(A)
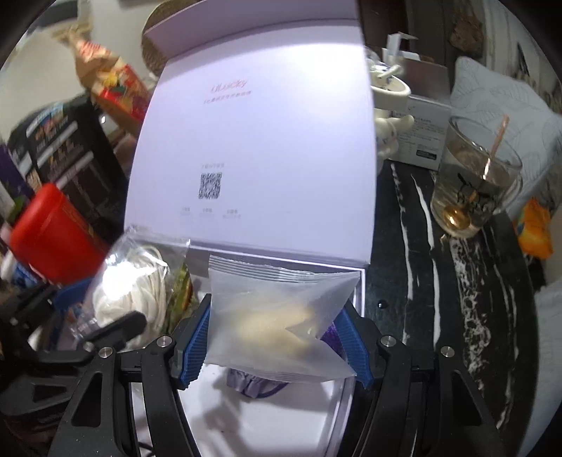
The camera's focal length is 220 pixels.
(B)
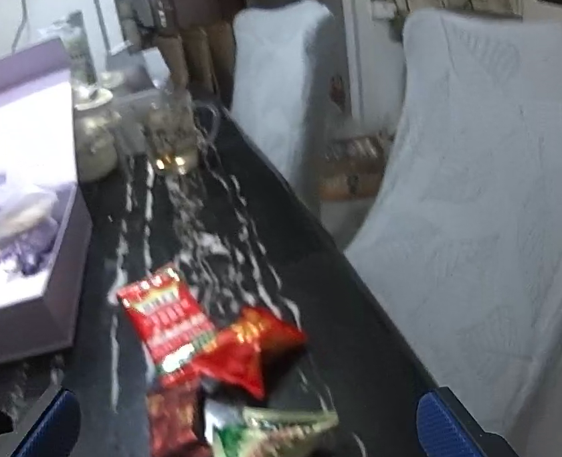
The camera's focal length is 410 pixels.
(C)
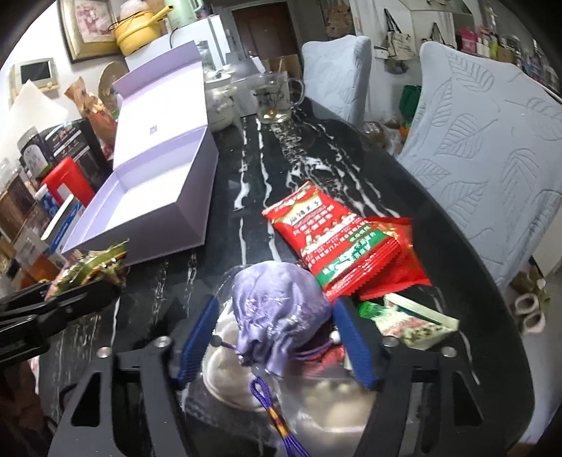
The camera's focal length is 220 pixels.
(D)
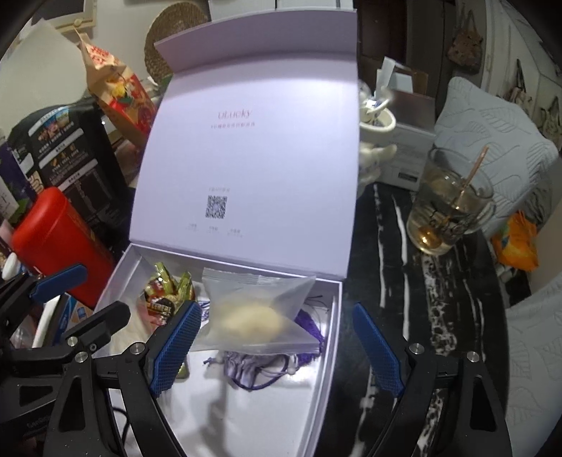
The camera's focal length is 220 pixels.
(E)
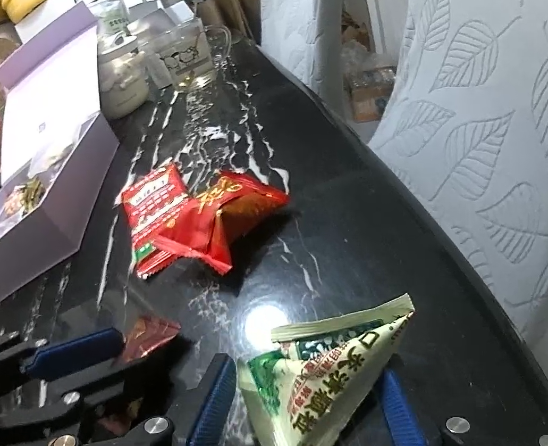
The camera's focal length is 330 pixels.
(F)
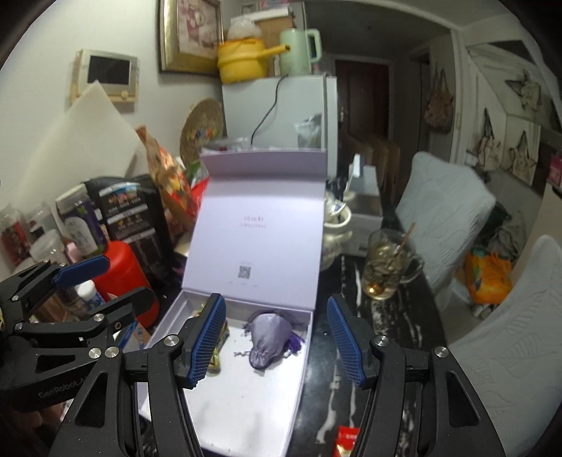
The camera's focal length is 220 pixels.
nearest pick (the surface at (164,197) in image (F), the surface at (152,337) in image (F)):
The surface at (152,337) in image (F)
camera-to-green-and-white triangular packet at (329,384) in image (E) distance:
3.7 in
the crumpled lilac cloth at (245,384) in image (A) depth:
5.0 in
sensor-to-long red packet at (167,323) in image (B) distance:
12.2 in
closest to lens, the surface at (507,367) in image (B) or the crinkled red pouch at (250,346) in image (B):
The crinkled red pouch at (250,346) in image (B)
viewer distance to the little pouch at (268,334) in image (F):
10.5 in
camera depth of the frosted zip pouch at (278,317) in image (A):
3.8 in
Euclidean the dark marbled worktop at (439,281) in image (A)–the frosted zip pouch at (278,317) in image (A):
6.4 in
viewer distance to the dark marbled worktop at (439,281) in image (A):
6.1 in
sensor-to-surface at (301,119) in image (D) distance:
6.7 in
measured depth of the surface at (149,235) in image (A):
6.5 in
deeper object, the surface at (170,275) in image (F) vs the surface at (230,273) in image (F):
The surface at (170,275) in image (F)
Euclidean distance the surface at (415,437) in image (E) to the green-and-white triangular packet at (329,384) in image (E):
1.4 in
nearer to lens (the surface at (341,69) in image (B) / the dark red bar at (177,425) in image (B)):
The dark red bar at (177,425) in image (B)
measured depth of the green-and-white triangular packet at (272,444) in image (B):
7.9 in
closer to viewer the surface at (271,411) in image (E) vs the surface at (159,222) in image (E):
The surface at (271,411) in image (E)
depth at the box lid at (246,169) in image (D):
6.9 in
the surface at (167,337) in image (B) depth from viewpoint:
11.7 in
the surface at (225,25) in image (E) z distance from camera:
40.8 in
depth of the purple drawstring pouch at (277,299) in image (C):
4.0 in
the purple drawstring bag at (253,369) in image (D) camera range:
5.8 in
